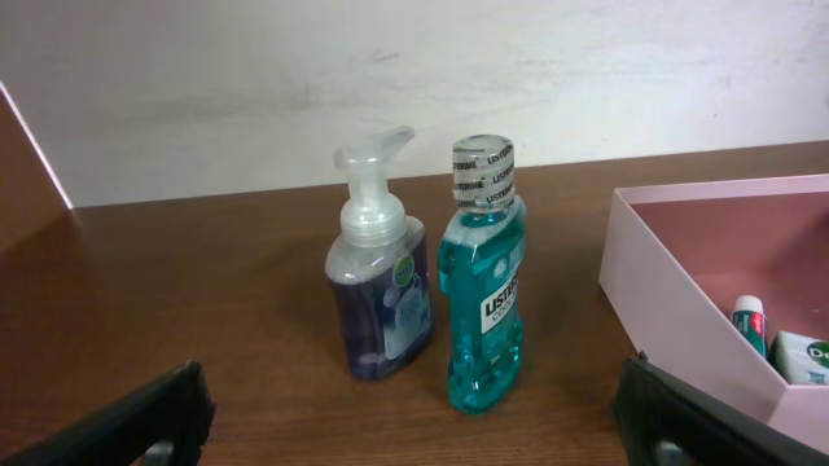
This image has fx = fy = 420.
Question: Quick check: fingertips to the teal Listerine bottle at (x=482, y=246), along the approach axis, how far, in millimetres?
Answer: Around 116 millimetres to go.

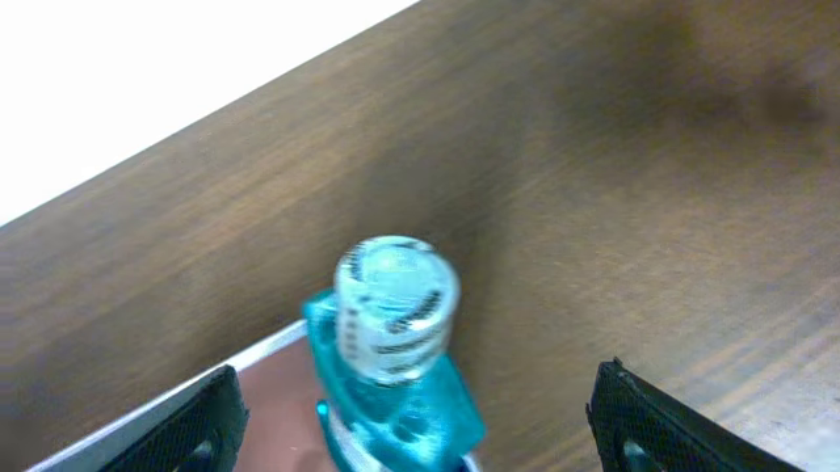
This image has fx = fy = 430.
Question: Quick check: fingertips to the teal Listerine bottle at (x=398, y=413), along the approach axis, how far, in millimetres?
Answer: Around 21 millimetres to go.

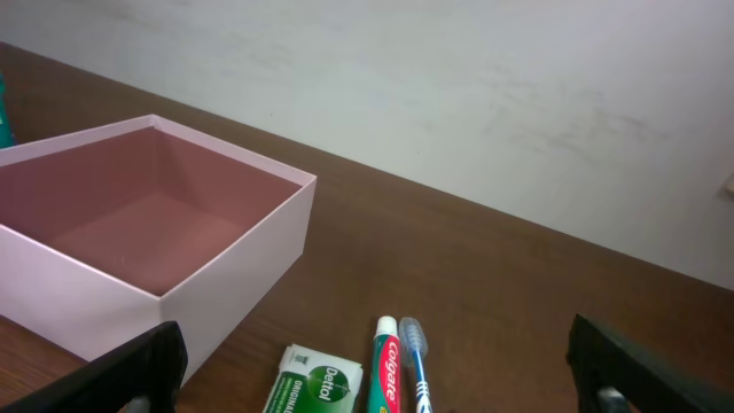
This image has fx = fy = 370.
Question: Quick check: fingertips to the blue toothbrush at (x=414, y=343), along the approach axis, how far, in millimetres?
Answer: Around 153 millimetres to go.

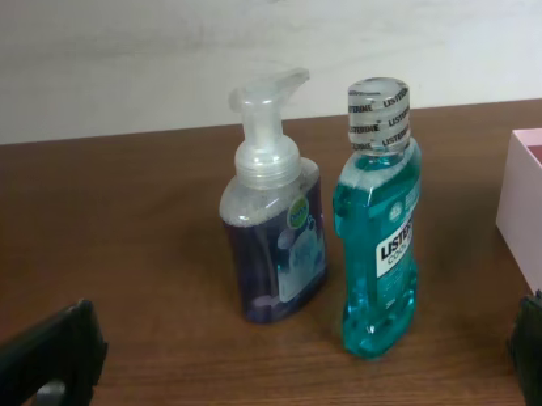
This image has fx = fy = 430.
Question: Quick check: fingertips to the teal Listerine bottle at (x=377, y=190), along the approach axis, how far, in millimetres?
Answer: Around 115 millimetres to go.

